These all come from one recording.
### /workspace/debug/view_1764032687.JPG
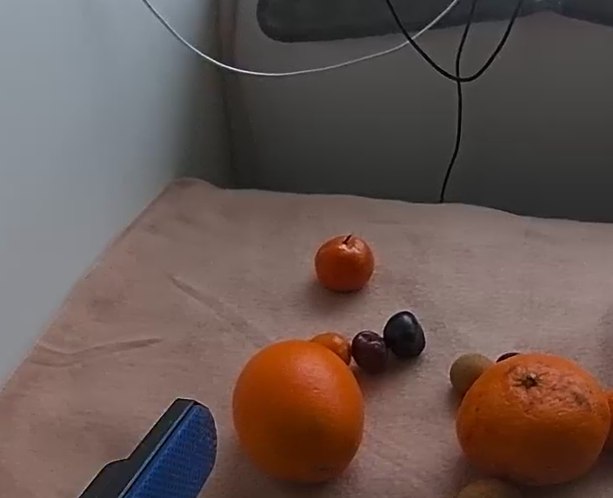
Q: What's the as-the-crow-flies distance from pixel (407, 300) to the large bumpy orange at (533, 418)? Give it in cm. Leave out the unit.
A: 16.0
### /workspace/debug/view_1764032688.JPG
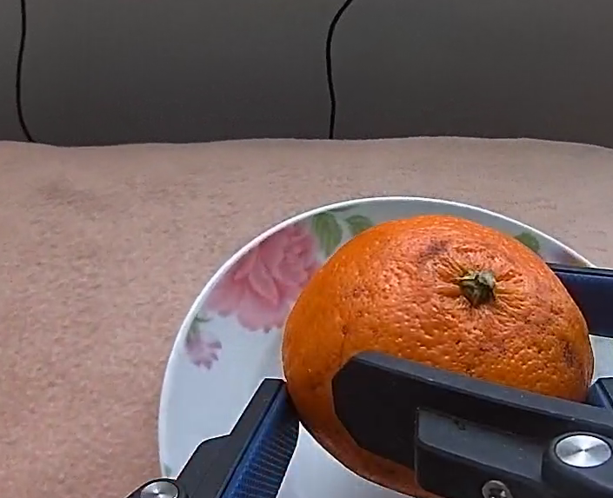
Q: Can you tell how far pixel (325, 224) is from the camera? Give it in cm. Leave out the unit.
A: 18.9
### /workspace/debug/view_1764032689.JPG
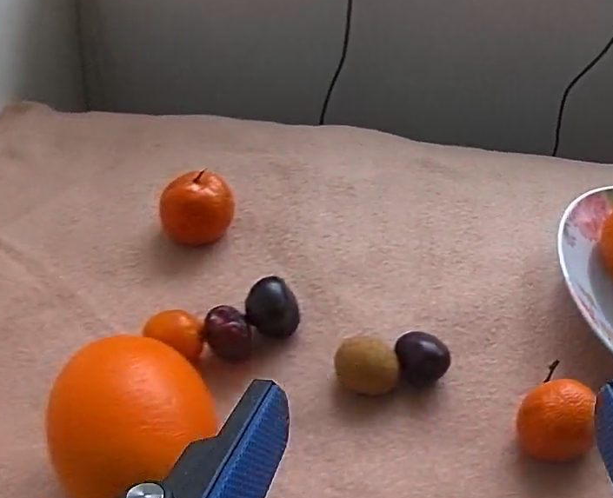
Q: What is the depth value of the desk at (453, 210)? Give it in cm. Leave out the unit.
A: 31.8
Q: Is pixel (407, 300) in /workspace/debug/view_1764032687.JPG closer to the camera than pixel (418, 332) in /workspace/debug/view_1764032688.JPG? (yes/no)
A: No
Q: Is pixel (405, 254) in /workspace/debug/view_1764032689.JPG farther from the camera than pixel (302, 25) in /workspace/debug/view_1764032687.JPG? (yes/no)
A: No
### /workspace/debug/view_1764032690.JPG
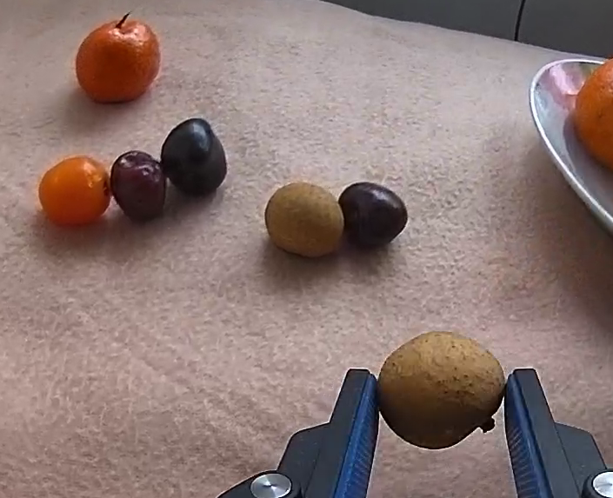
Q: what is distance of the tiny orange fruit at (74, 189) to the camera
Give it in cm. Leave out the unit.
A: 17.6
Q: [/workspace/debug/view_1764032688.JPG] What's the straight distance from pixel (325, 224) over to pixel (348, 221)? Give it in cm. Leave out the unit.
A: 1.0
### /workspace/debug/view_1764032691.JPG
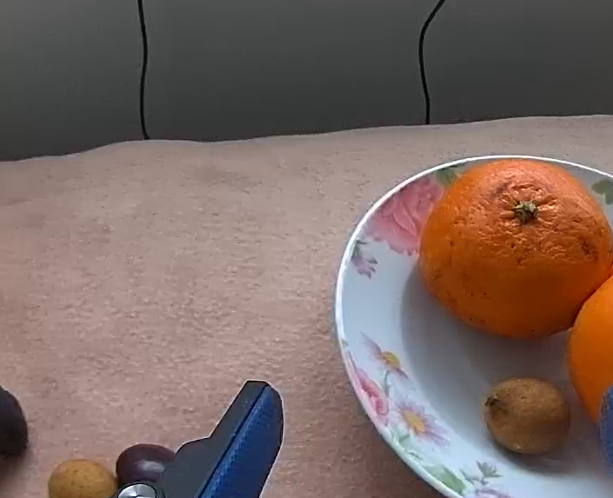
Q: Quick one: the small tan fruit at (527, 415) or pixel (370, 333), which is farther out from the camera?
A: pixel (370, 333)
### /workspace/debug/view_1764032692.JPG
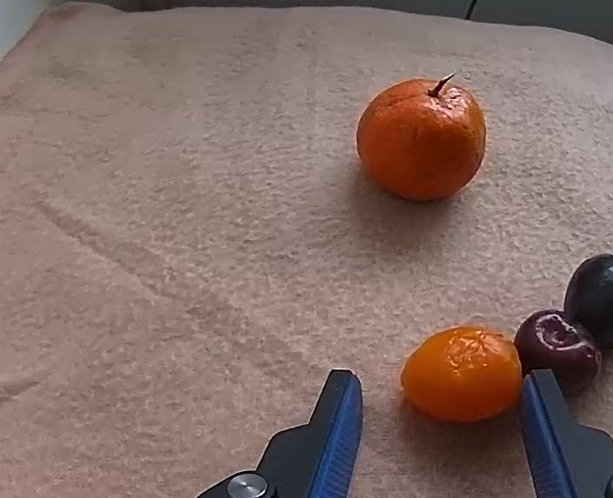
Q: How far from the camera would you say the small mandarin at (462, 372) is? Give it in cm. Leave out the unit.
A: 11.4
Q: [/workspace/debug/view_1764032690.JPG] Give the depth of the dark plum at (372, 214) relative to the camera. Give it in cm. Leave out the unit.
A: 18.4
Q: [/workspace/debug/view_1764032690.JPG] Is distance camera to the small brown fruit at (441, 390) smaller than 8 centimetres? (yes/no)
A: No
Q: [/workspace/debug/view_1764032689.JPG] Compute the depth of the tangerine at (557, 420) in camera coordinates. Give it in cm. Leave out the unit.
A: 18.5
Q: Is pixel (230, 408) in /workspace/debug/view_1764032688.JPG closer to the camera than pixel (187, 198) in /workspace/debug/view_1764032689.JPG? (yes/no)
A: Yes
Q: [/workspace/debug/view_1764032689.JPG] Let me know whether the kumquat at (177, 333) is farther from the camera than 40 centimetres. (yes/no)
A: No
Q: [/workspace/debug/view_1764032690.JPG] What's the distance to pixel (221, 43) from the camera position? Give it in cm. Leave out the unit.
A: 27.2
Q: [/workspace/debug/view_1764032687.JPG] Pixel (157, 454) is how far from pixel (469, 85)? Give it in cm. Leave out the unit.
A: 51.1
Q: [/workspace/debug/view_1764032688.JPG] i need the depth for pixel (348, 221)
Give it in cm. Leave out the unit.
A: 19.3
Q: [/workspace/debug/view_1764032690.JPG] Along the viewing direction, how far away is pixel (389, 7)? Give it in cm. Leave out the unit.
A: 45.5
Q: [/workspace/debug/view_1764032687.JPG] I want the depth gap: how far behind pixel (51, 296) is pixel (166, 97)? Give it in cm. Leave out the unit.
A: 13.5
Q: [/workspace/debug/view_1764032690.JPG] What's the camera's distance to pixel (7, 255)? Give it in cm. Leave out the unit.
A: 17.2
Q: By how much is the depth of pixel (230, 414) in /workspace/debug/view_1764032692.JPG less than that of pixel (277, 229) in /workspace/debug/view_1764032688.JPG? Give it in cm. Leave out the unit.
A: 5.5
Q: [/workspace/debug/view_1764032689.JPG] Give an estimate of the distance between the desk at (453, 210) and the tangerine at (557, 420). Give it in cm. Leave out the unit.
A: 16.2
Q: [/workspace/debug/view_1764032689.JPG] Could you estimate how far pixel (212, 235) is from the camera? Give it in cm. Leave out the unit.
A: 28.0
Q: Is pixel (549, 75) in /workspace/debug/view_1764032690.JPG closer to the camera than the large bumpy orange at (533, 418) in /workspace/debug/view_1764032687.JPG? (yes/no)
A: No
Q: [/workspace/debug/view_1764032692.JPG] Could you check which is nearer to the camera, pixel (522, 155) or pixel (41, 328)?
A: pixel (41, 328)
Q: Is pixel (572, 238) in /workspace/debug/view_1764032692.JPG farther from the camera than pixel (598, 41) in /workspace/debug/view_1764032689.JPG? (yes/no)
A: No
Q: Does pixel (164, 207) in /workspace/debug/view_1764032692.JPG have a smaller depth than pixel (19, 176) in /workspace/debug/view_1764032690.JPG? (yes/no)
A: Yes
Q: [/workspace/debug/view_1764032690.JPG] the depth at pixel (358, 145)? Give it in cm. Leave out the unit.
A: 23.2
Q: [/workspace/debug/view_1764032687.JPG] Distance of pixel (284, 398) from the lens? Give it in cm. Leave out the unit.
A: 23.1
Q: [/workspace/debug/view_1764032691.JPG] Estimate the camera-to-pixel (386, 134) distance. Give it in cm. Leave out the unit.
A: 30.7
